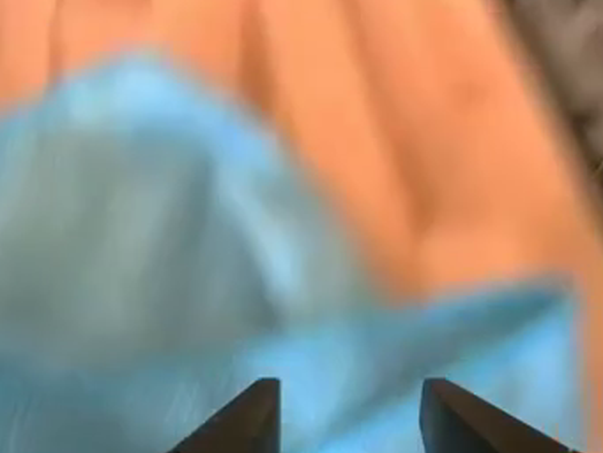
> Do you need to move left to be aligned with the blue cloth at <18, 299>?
yes
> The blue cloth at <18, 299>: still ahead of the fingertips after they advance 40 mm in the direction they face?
yes
